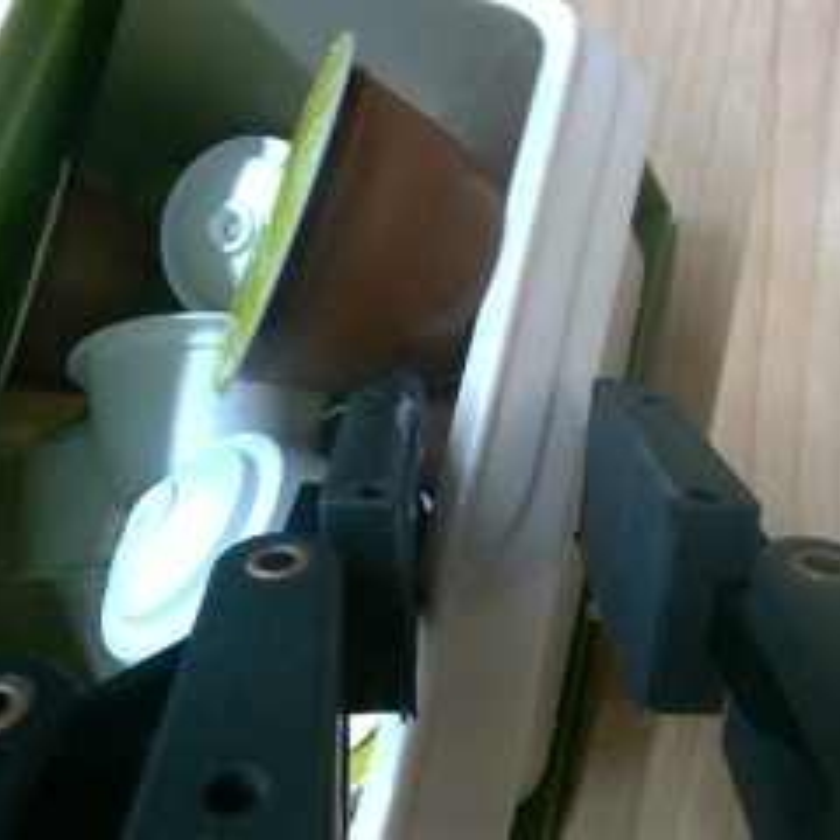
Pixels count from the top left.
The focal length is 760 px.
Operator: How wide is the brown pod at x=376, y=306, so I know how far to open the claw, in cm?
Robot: 2.6 centimetres
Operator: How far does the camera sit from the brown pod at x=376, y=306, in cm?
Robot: 9.5 centimetres
